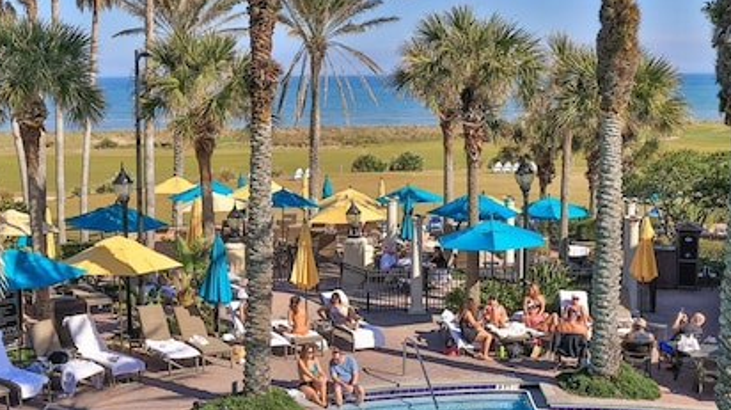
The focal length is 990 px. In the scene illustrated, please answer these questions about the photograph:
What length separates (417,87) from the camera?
72.0 ft

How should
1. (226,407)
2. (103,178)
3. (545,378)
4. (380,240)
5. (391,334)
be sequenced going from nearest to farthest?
(226,407)
(545,378)
(391,334)
(380,240)
(103,178)

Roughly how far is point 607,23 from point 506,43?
595 centimetres

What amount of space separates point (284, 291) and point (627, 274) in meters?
7.93

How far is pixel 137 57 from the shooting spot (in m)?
21.9

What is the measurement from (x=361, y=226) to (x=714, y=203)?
10.9 metres

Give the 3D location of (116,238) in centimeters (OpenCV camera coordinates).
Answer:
(-436, 59, 1708)

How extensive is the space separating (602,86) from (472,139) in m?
6.94

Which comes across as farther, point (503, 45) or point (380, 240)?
point (380, 240)

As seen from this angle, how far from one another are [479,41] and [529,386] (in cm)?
757

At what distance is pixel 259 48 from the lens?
13.2m

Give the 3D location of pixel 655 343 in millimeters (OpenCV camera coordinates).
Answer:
(5292, 2532, 18271)

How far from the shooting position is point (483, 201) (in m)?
25.6

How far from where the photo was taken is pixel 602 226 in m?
14.8

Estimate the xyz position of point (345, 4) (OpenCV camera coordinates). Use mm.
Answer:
(-616, -5971, 29590)

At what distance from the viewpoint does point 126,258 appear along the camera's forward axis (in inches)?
652

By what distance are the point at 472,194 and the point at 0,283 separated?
1331 centimetres

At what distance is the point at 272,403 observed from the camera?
13898mm

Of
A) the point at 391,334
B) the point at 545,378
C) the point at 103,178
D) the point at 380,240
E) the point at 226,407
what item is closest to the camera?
the point at 226,407

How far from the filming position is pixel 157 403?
1459 cm

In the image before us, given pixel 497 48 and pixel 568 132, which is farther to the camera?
pixel 568 132

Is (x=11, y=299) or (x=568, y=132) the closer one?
(x=11, y=299)

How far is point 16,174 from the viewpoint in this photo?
217 ft
